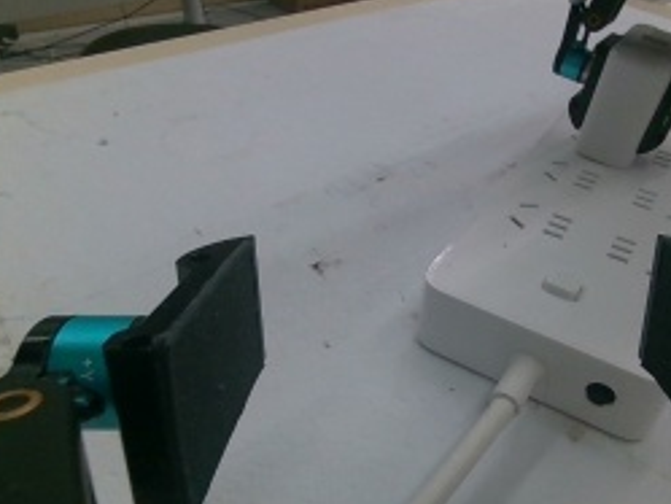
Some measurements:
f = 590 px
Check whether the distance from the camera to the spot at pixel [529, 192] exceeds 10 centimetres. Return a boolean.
True

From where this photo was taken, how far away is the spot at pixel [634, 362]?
16.6 centimetres.

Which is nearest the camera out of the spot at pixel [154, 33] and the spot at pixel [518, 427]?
The spot at pixel [518, 427].

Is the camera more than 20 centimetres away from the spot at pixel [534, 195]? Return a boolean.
True

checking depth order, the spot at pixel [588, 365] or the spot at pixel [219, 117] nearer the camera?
The spot at pixel [588, 365].

